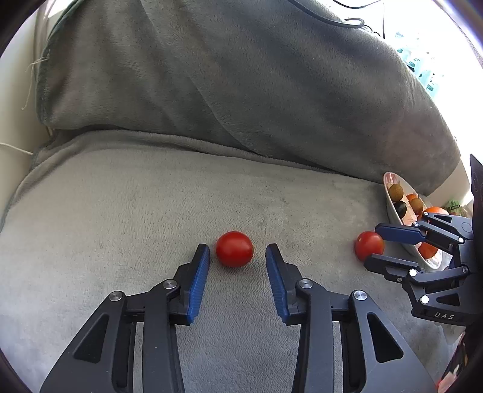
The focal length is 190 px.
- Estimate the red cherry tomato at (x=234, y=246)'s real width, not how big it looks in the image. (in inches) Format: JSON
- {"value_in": 1.0}
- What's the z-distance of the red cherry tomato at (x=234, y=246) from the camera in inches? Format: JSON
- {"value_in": 4.6}
